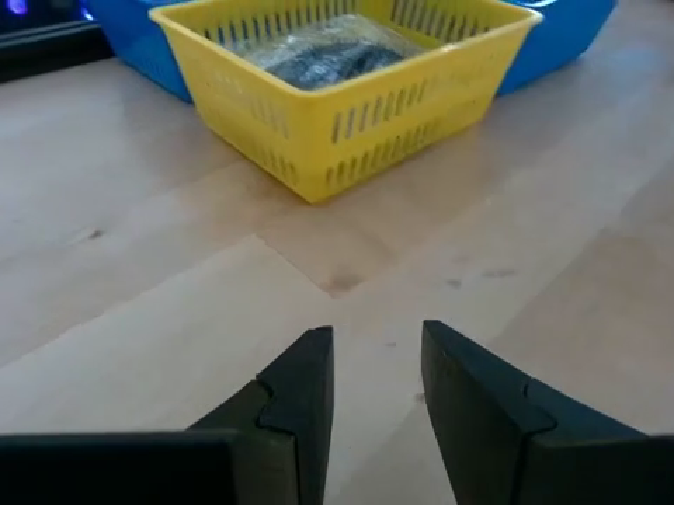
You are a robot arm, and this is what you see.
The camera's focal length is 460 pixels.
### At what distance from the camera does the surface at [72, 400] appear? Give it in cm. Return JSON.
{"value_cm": 13.3}

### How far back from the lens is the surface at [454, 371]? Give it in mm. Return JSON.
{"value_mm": 84}

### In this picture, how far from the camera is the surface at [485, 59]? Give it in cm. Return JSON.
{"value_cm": 21.9}

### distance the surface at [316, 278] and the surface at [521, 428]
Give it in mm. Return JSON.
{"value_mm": 118}

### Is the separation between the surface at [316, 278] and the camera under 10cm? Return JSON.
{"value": false}

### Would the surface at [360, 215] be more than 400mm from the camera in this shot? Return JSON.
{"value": false}

